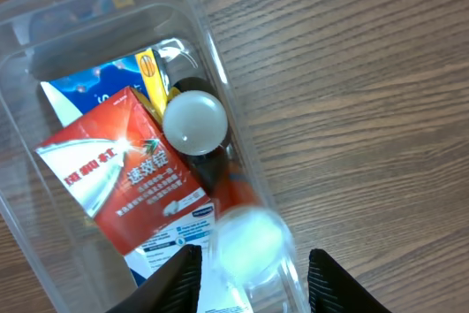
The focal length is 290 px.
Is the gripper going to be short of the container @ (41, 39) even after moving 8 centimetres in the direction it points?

Yes.

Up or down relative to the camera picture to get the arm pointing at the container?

Up.

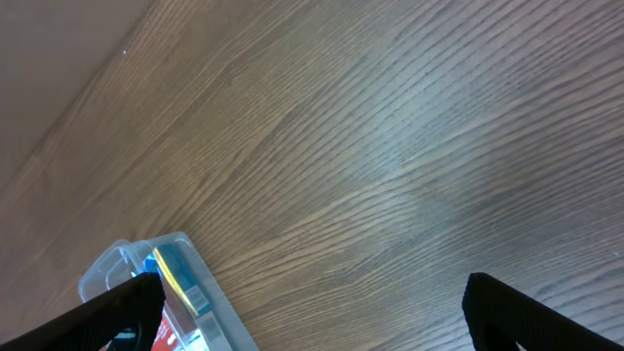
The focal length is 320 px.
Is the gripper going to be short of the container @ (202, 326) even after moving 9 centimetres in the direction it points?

Yes.

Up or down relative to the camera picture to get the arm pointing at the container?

Down.

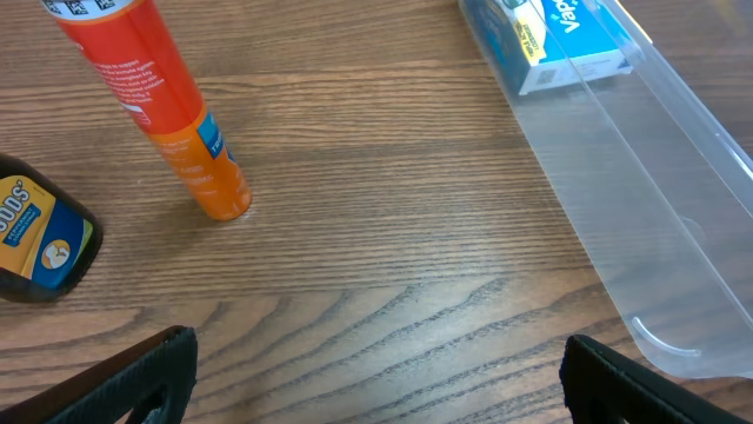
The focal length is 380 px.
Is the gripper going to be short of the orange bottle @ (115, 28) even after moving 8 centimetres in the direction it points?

No.

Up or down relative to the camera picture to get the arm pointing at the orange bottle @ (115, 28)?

Up.

